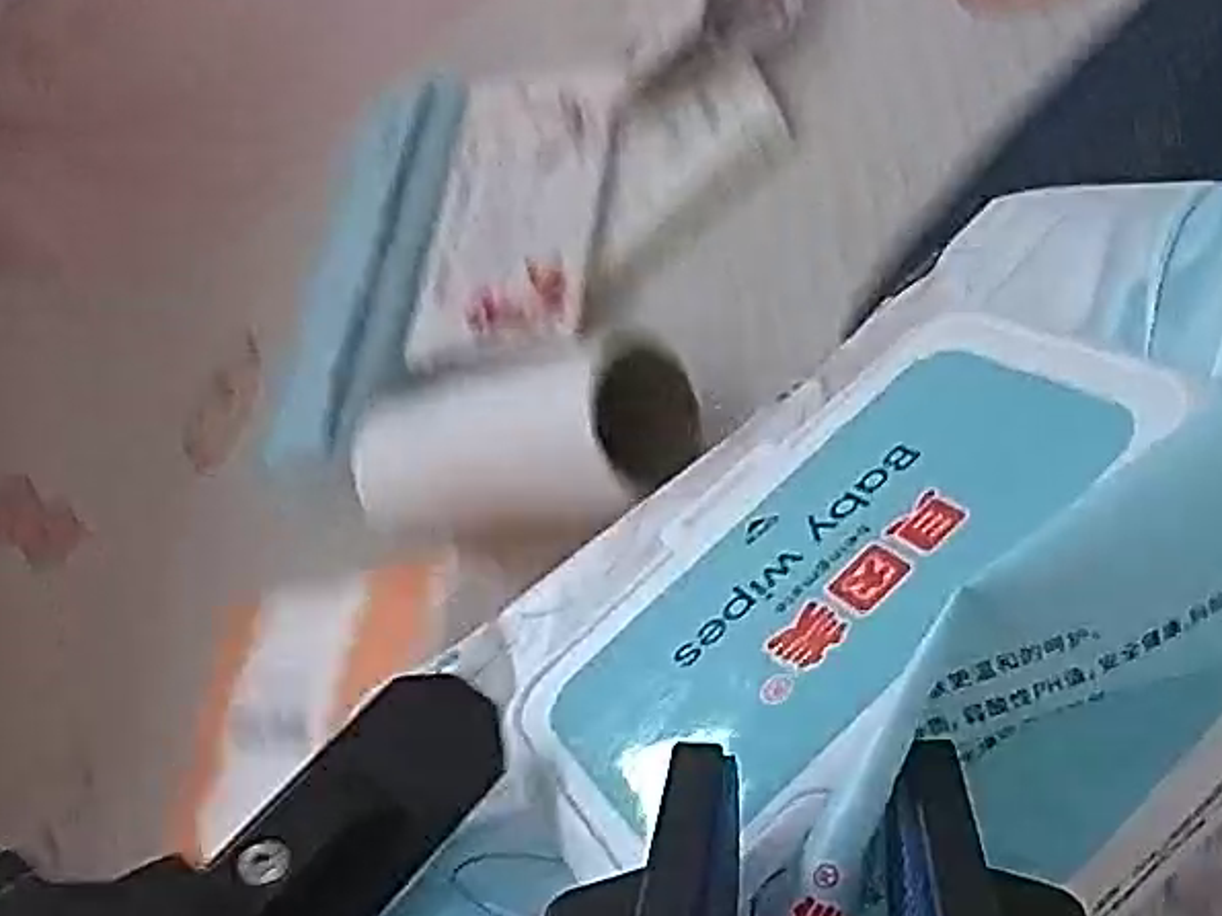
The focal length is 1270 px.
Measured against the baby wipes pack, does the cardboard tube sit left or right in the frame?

left

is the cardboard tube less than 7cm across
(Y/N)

Y

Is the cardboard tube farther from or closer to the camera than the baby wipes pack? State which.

farther

